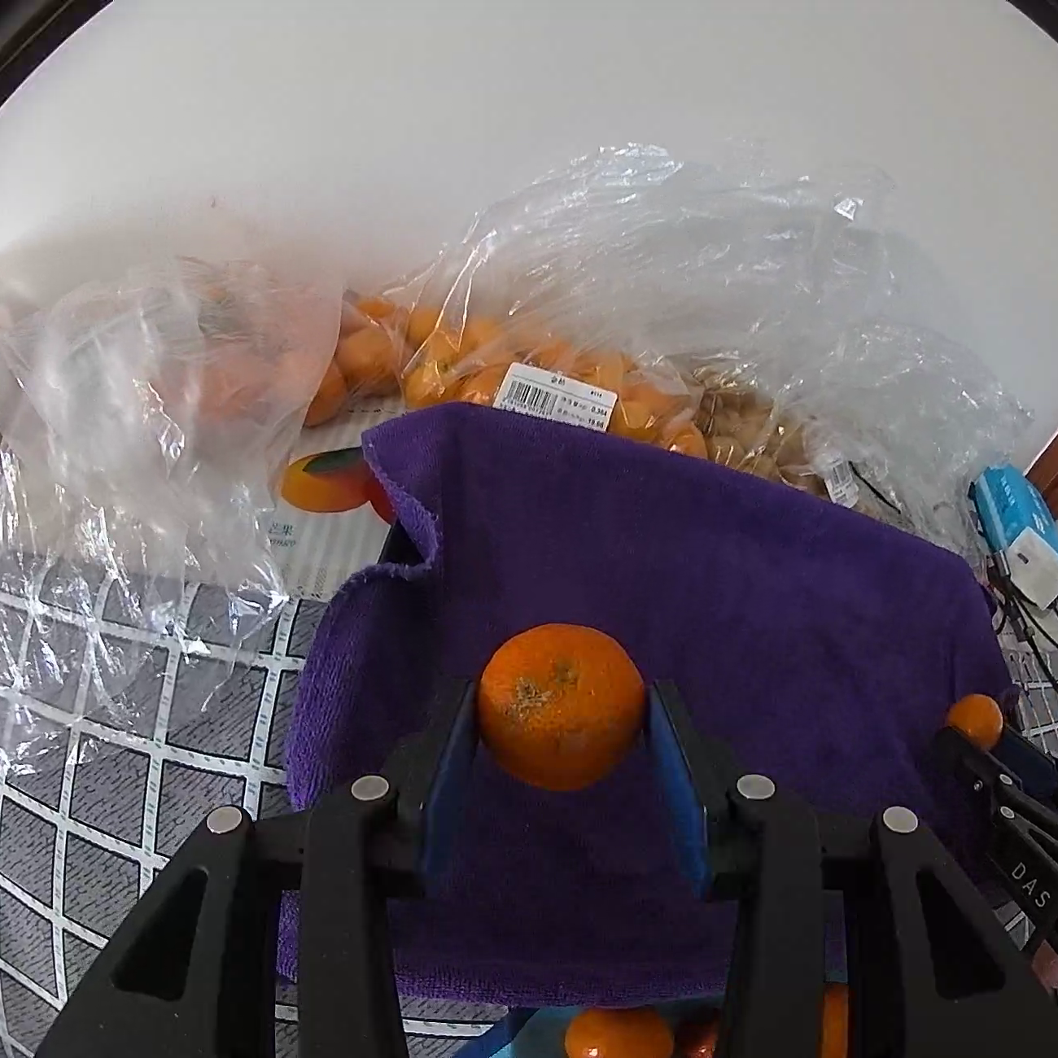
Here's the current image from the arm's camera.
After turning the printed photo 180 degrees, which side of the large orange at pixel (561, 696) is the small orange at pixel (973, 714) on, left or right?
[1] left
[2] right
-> [1]
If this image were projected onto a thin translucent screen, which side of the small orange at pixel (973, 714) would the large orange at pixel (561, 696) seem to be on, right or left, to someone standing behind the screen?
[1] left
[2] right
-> [2]
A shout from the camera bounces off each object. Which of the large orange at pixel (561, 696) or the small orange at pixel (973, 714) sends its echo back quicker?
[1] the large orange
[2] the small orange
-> [1]
